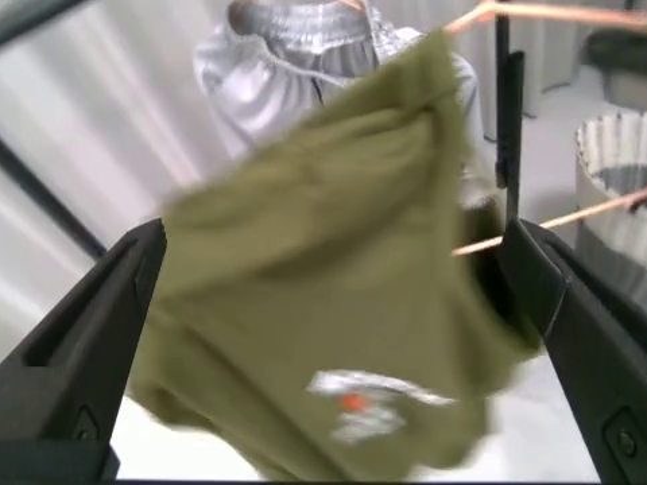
Q1. What depth would a depth sensor at the camera report for the surface at (x=58, y=288)?
A1. ~1.23 m

Q2. Which one is deeper in the image, the surface at (x=587, y=113) or the surface at (x=93, y=42)?
A2. the surface at (x=587, y=113)

Q3. From where this photo was taken, how far away is the surface at (x=627, y=134)?
A3. ~1.05 m

